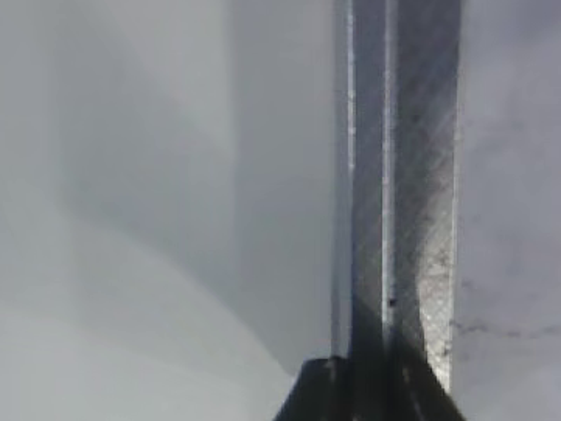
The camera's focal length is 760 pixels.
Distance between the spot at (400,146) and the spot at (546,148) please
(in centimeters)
2.2
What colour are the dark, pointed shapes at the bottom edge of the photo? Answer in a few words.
black
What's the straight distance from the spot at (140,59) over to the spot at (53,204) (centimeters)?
2.5
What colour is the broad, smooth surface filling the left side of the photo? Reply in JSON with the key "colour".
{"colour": "grey"}
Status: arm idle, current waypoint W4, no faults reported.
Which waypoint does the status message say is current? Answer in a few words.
W4
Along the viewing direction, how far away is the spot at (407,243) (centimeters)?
11.6
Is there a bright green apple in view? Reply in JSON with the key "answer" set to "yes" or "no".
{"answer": "no"}
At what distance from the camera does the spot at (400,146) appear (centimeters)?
11.2
